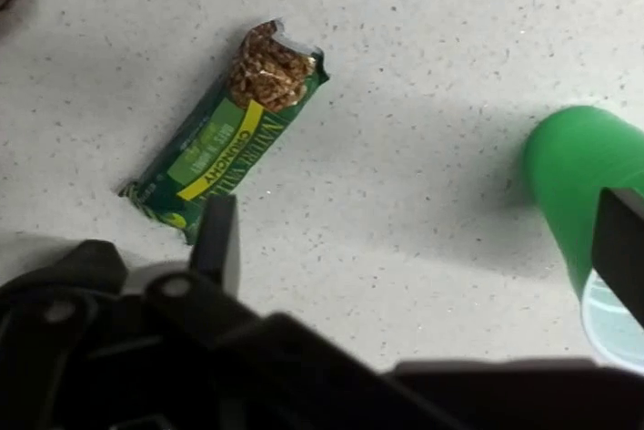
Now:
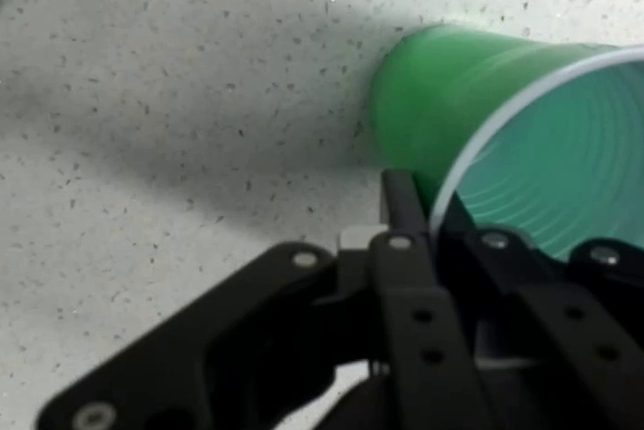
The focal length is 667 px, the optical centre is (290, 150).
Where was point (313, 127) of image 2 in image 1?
[477, 188]
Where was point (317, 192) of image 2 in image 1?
[483, 227]
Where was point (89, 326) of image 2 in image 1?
[334, 332]
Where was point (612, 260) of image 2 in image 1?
on the gripper
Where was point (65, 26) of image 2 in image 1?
[309, 153]
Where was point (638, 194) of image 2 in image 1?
out of view
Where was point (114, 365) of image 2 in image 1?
on the gripper
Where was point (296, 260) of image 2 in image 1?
on the gripper
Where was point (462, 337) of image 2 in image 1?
on the gripper
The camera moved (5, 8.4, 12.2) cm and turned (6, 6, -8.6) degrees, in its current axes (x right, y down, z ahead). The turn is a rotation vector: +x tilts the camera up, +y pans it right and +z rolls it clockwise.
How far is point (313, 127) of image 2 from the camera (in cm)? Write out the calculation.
Same point in image 1: (477, 188)
Lens distortion: small
Corrected for the turn = (477, 188) rotated by (-6, -6, 8.6) degrees = (393, 279)
Shift in y = 279 - 127 = 152 px
Pixels from centre = 279 - 150 = 129 px
Depth = (focal length · move down - pixels from centre · move ahead) / shift = (667 · 8.4 - 129 · 12.2) / 152 = (5602.8 - 1573.8) / 152 = 4029 / 152 = 26.5 cm
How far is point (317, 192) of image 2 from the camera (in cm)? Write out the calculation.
Same point in image 1: (483, 227)
Lens distortion: small
Corrected for the turn = (483, 227) rotated by (-6, -6, 8.6) degrees = (394, 319)
Shift in y = 319 - 192 = 127 px
Pixels from centre = 319 - 150 = 169 px
Depth = (focal length · move down - pixels from centre · move ahead) / shift = (667 · 8.4 - 169 · 12.2) / 127 = (5602.8 - 2061.8) / 127 = 3541 / 127 = 27.9 cm
